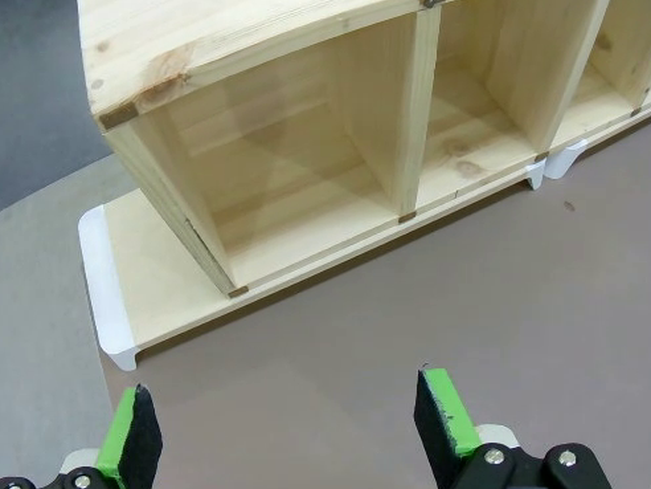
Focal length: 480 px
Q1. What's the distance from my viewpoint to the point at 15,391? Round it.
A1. 43 inches

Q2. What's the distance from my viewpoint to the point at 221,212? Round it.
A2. 20 inches

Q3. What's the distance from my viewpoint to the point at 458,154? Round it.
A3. 21 inches

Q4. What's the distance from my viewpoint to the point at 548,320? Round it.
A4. 20 inches

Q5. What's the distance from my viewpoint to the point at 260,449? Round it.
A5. 18 inches

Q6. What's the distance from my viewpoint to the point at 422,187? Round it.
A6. 20 inches

